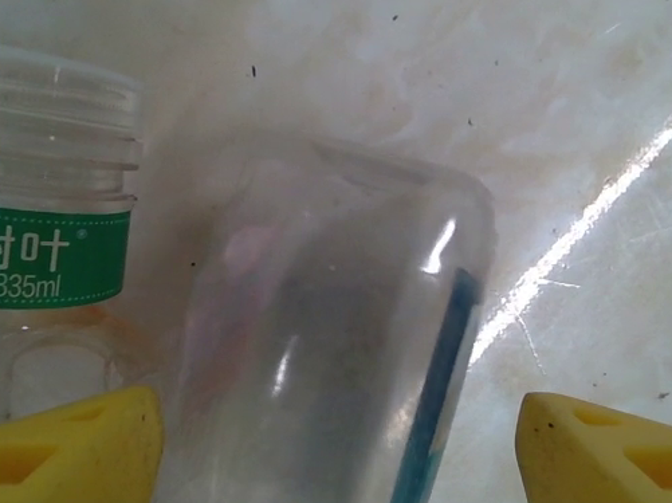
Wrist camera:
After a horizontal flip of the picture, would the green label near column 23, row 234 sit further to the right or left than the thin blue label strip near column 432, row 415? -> right
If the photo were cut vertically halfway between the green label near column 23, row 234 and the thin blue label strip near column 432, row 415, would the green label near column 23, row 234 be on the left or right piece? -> left
